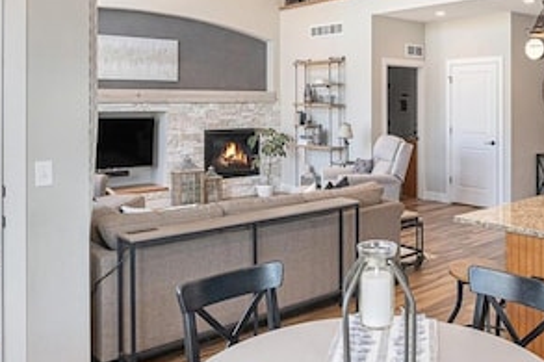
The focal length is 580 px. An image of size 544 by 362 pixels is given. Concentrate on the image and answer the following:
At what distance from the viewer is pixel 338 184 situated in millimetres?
6178

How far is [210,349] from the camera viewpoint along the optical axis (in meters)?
3.76

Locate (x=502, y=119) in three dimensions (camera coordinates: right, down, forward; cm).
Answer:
(316, -82, 750)

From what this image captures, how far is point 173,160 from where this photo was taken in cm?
875

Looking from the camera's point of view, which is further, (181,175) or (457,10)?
(181,175)

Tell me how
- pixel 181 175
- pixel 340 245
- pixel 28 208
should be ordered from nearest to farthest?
pixel 28 208, pixel 340 245, pixel 181 175

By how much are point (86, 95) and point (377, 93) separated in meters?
5.35

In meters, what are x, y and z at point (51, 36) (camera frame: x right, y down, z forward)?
(-1.06, -0.73, 3.06)

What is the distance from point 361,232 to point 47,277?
214 centimetres

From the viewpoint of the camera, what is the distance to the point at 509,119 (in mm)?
7411

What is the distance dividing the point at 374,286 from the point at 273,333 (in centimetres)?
63

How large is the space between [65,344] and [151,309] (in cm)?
48

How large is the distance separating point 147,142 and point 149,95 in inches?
32.2

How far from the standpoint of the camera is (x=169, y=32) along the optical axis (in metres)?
8.61

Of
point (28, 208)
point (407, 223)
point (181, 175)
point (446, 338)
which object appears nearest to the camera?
point (446, 338)

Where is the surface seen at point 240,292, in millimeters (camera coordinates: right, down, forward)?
(-97, 395, 2232)

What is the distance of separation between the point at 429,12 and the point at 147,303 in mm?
5375

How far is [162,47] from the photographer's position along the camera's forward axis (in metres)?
8.55

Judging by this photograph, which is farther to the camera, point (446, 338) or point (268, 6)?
point (268, 6)

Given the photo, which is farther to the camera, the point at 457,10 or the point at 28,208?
the point at 457,10

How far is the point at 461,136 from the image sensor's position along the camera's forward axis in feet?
26.5

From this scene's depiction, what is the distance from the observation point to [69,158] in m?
3.19

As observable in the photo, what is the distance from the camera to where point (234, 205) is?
13.1 feet
